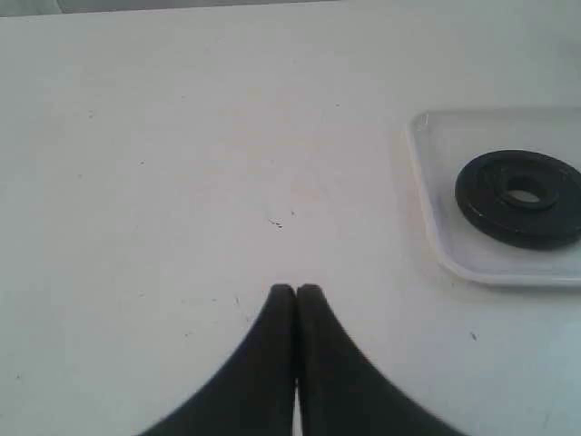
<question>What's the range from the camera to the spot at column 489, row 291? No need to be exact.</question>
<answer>Around 289 mm</answer>
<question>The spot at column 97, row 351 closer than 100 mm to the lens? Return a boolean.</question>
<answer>False</answer>
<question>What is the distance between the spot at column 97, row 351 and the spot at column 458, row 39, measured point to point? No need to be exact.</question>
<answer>Around 486 mm</answer>
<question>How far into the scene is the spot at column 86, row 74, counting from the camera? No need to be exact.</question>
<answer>Around 540 mm</answer>
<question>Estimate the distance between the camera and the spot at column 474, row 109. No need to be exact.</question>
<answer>Around 422 mm</answer>
